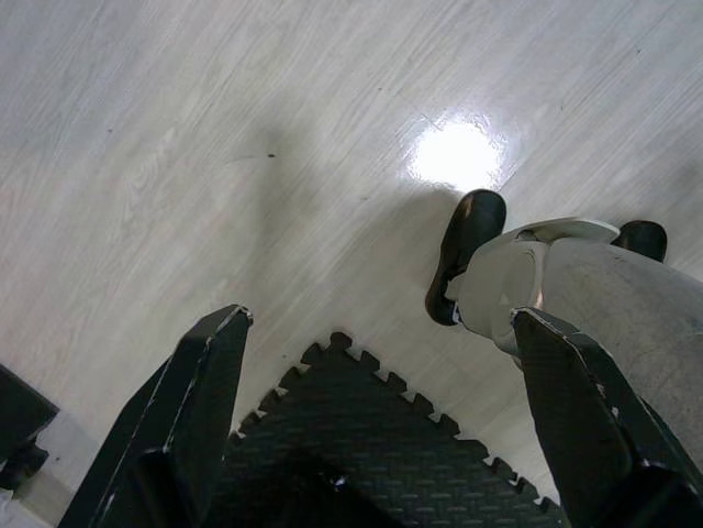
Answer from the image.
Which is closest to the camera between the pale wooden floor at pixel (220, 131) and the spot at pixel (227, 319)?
spot at pixel (227, 319)
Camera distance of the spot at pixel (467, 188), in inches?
23.4
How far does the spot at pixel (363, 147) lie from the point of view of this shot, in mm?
597
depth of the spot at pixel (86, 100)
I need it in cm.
62.5
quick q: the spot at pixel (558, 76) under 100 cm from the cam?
Yes
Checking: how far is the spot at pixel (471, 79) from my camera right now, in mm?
562
